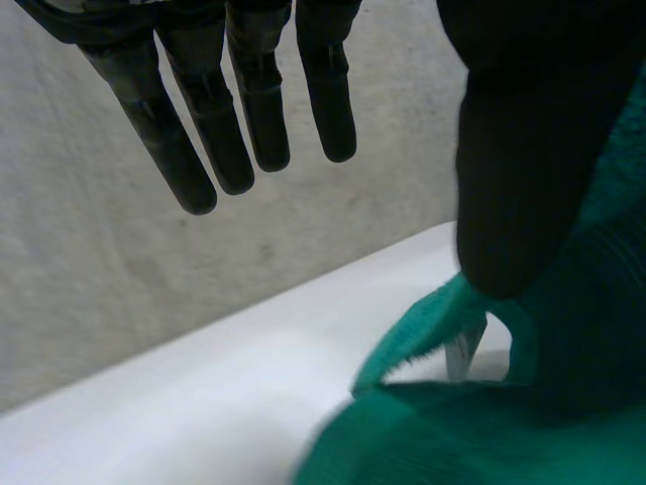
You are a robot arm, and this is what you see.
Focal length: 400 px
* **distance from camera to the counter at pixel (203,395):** 0.348 meters
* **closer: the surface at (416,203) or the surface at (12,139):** the surface at (12,139)
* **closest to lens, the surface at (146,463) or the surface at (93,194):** the surface at (146,463)
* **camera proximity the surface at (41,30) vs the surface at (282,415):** the surface at (282,415)
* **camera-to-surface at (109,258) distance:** 0.508 meters
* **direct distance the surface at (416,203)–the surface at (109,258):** 0.593 meters
